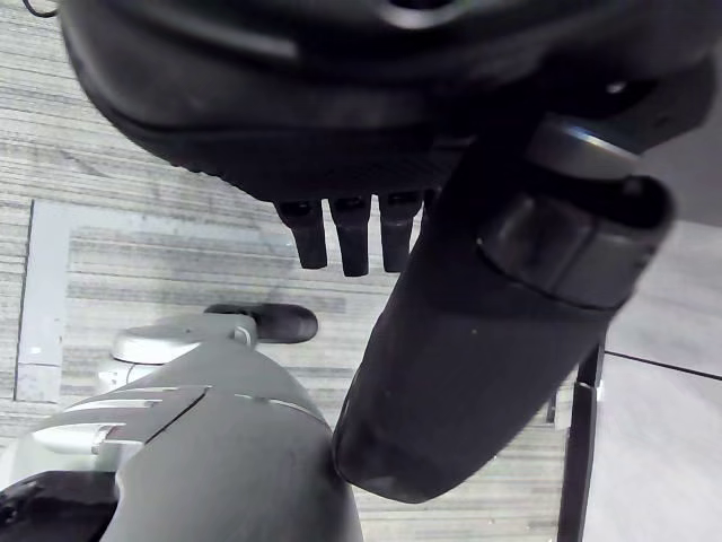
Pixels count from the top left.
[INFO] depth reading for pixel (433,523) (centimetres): 71.6
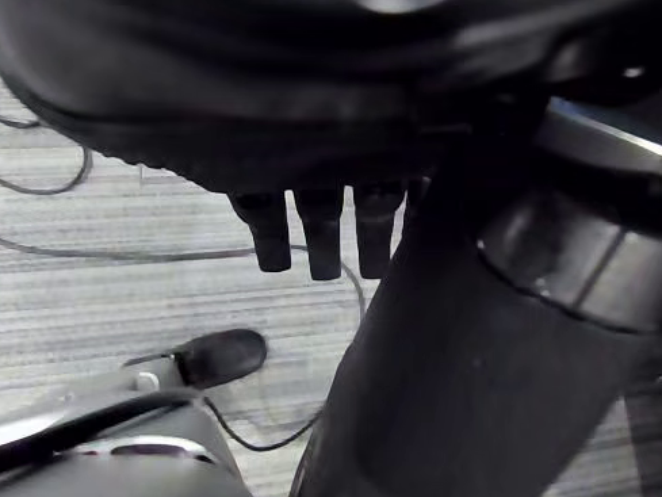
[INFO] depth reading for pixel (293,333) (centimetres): 61.4
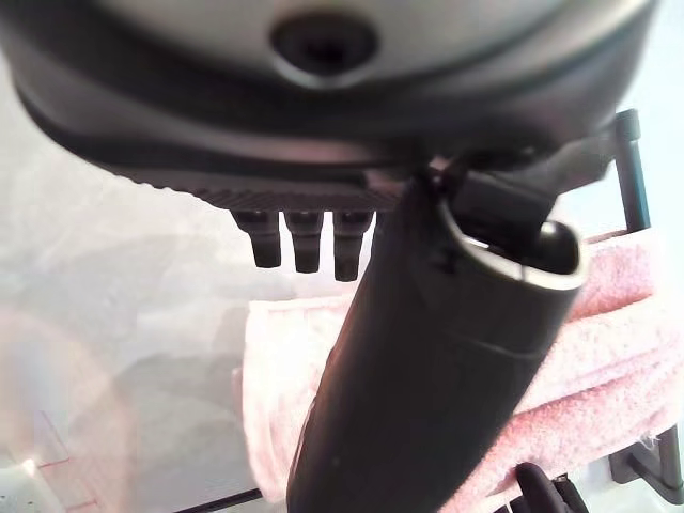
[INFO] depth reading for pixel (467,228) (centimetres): 5.7
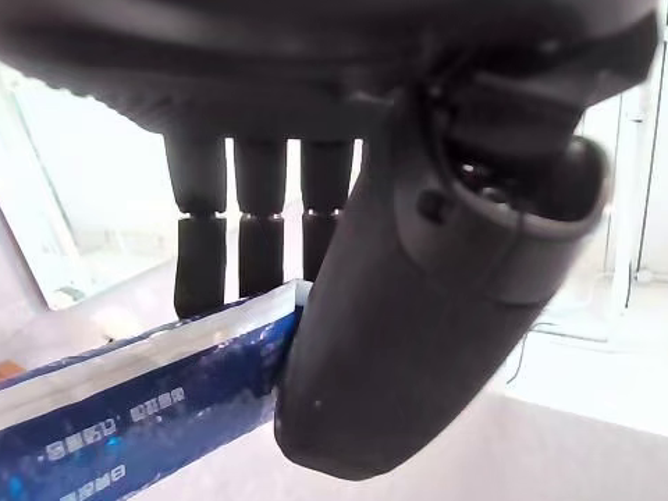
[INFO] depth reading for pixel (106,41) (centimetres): 4.7
